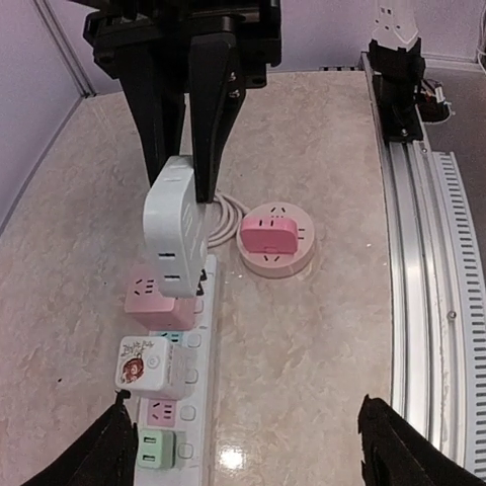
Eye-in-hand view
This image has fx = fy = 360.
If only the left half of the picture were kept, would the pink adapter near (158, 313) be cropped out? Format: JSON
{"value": "no"}

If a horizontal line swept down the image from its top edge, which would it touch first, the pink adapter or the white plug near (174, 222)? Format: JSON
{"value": "the white plug"}

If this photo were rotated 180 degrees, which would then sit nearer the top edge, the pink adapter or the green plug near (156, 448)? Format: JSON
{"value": "the green plug"}

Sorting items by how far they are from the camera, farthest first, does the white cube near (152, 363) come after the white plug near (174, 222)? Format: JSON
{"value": "no"}

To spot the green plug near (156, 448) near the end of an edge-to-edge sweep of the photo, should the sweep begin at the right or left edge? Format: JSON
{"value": "right"}

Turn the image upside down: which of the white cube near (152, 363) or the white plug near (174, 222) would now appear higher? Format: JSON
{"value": "the white cube"}

